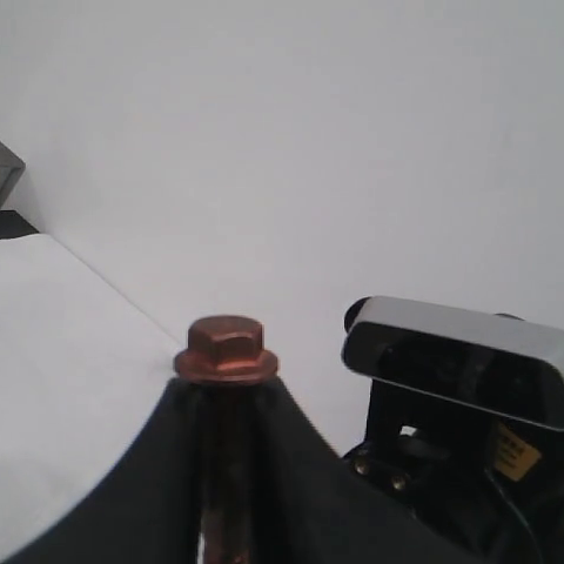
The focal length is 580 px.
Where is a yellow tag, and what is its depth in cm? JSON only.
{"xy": [514, 447], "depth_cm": 22.8}
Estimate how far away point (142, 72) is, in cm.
74.3
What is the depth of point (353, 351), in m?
0.232
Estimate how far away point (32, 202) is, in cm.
83.6
